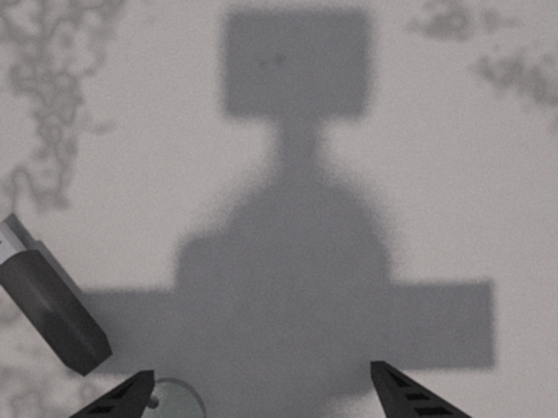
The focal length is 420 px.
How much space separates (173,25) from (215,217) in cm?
6.1

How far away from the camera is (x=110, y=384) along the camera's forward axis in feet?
0.420

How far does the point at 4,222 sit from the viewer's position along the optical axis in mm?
130

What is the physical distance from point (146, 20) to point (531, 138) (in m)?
0.123

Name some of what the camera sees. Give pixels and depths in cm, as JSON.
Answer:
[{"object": "plug", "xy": [51, 306], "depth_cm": 11.7}]

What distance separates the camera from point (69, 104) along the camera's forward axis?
130mm

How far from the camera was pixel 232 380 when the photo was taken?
0.127 m

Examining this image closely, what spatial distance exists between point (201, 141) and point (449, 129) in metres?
0.075

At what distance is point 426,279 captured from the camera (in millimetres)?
126

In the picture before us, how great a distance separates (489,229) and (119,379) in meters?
0.121

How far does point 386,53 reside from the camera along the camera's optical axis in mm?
128

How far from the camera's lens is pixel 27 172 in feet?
0.427

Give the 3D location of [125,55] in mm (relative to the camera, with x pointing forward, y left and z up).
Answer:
(130, 47, 48)

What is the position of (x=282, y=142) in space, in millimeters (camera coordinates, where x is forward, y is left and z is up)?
(128, -1, 20)

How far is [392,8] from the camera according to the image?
0.128 meters
